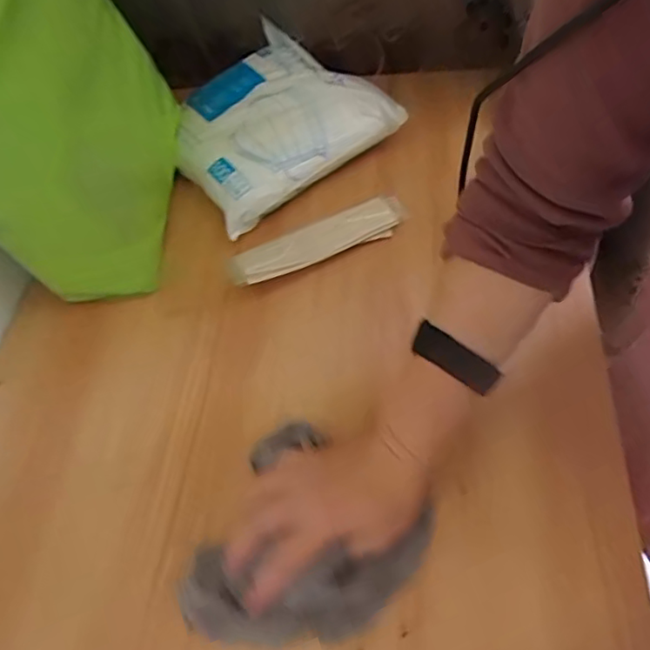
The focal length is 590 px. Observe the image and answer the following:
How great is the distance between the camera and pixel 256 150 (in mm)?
665

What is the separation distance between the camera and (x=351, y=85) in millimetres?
701

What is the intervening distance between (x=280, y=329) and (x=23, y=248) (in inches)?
9.48

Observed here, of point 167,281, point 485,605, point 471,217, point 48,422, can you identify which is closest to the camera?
point 471,217

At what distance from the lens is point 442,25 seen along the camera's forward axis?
2.429 feet

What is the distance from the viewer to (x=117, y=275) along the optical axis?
2.139 ft

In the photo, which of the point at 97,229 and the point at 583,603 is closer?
the point at 583,603

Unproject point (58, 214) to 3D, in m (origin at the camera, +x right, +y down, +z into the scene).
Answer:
(-0.234, -0.098, 0.569)

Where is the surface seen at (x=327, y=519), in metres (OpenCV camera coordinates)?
(0.004, 0.140, 0.425)

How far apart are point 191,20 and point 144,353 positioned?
1.438 feet

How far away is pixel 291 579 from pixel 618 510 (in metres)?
0.264

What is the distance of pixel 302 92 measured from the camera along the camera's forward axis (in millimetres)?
692

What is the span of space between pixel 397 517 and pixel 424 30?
24.40 inches

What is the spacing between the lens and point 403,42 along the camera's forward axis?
30.36 inches

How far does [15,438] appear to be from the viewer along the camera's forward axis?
22.00 inches

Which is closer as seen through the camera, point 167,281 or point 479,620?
point 479,620

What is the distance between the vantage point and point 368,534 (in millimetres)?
421

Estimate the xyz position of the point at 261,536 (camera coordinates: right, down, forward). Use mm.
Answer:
(-43, 152, 432)

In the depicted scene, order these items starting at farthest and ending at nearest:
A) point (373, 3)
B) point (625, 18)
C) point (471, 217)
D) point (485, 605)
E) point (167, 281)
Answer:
point (373, 3), point (167, 281), point (485, 605), point (471, 217), point (625, 18)

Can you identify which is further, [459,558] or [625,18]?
[459,558]

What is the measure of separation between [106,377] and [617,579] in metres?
0.482

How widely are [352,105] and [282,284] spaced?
0.748 ft

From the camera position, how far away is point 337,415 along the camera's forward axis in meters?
0.512
